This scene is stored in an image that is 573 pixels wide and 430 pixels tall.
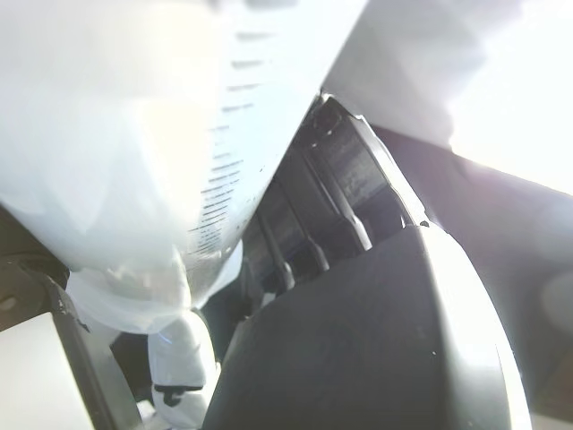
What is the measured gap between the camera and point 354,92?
1.347 feet

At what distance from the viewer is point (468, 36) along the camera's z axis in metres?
0.307

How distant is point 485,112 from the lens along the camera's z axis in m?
0.357

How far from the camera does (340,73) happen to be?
1.310ft

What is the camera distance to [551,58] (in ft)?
0.976

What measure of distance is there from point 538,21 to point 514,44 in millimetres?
26

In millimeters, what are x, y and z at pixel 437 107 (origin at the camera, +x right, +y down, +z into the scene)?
(175, -150, 378)

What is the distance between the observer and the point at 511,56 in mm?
308

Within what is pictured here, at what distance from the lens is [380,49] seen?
352 mm

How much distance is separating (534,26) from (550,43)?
2.6cm

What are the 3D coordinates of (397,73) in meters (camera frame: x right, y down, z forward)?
(0.120, -0.188, 0.366)

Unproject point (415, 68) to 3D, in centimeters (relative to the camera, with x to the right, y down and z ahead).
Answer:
(13.7, -18.8, 35.3)

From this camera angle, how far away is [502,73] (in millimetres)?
322

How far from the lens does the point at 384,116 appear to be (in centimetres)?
41.6
